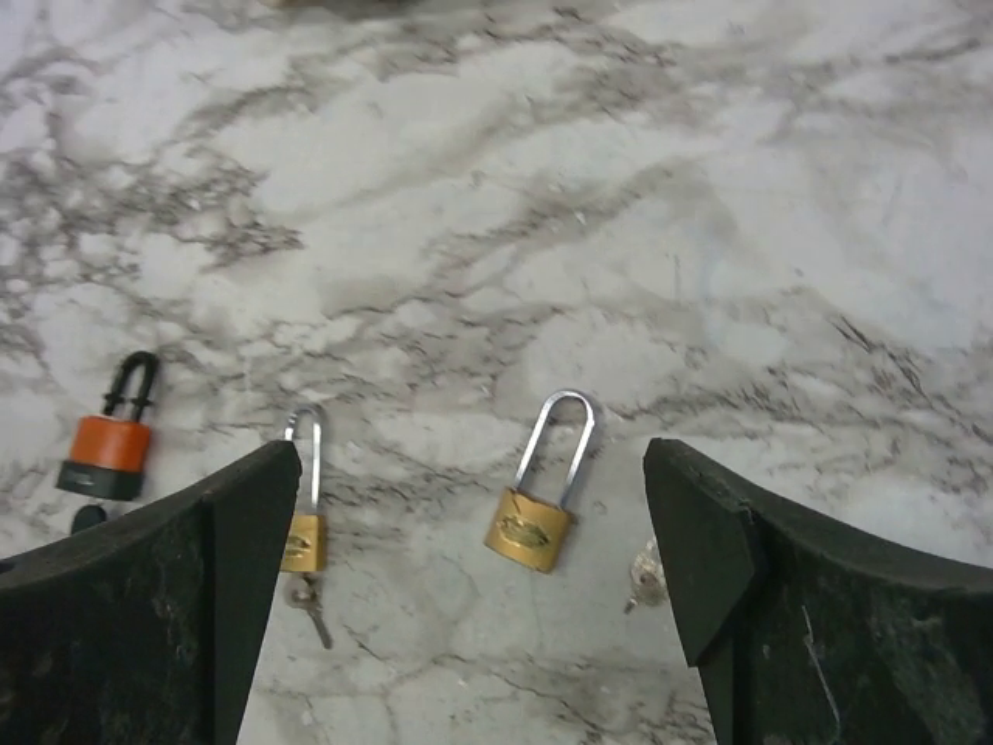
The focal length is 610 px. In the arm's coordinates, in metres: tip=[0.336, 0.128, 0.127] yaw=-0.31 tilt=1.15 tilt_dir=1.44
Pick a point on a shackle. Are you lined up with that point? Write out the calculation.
Shackle: at (556, 396)
Spot straight below the gripper: (581, 479)
Gap right in the picture ≈ -0.009 m
Gap up in the picture ≈ 0.035 m
Picture right, in the arm's axes = (cos(yaw), sin(yaw)) = (cos(-0.31), sin(-0.31)) = (0.952, -0.305)
Picture up, in the arm's axes = (-sin(yaw), cos(yaw)) = (0.305, 0.952)
Move = gap right × picture right + gap up × picture up = -0.009 × (0.952, -0.305) + 0.035 × (0.305, 0.952) = (0.002, 0.036) m
Goal = tip + move = (0.336, 0.128) + (0.002, 0.036) = (0.338, 0.164) m
Length of the move = √(0.002² + 0.036²) = 0.036 m
Lined up (within 0.02 m)? 0.036 ≥ 0.02, so no
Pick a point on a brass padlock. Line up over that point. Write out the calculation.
Brass padlock: at (529, 528)
Spot straight below the gripper: (581, 479)
Gap right in the picture ≈ -0.019 m
Gap up in the picture ≈ -0.019 m
Picture right, in the arm's axes = (cos(yaw), sin(yaw)) = (cos(-0.31), sin(-0.31)) = (0.952, -0.305)
Picture up, in the arm's axes = (-sin(yaw), cos(yaw)) = (0.305, 0.952)
Move = gap right × picture right + gap up × picture up = -0.019 × (0.952, -0.305) + (-0.019) × (0.305, 0.952) = (-0.024, -0.012) m
Goal = tip + move = (0.336, 0.128) + (-0.024, -0.012) = (0.312, 0.116) m
Length of the move = √((-0.024)² + (-0.012)²) = 0.027 m
Lined up to begin with (within 0.02 m)? 0.027 ≥ 0.02, so no
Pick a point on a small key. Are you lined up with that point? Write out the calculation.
Small key: at (301, 589)
Spot straight below the gripper: (581, 479)
Gap right in the picture ≈ -0.134 m
Gap up in the picture ≈ -0.046 m
Picture right, in the arm's axes = (cos(yaw), sin(yaw)) = (cos(-0.31), sin(-0.31)) = (0.952, -0.305)
Picture up, in the arm's axes = (-sin(yaw), cos(yaw)) = (0.305, 0.952)
Move = gap right × picture right + gap up × picture up = -0.134 × (0.952, -0.305) + (-0.046) × (0.305, 0.952) = (-0.142, -0.003) m
Goal = tip + move = (0.336, 0.128) + (-0.142, -0.003) = (0.194, 0.125) m
Length of the move = √((-0.142)² + (-0.003)²) = 0.142 m
Lined up (within 0.02 m)? 0.142 ≥ 0.02, so no
